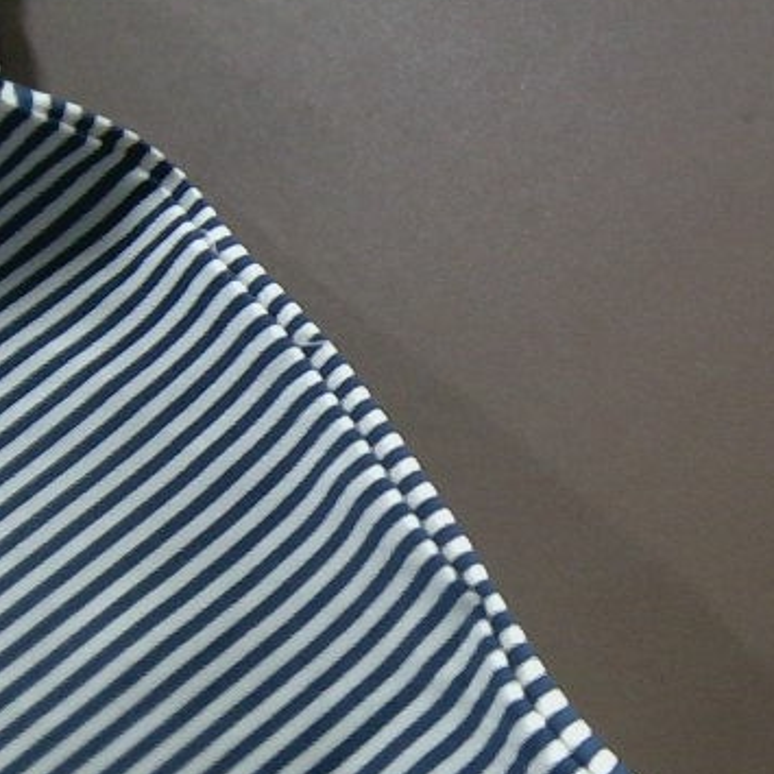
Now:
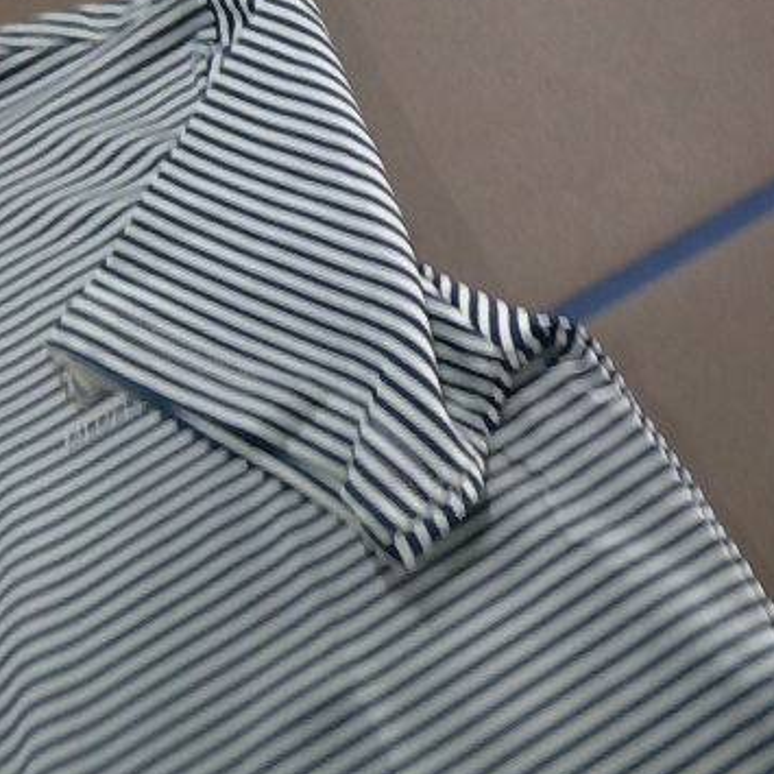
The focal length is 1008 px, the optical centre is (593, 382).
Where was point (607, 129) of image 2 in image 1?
out of view
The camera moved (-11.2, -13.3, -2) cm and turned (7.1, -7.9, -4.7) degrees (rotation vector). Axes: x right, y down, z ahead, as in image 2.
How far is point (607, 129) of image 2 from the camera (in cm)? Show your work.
In image 1: out of view, so can't triangulate
Estimated depth ≈ 34.0 cm
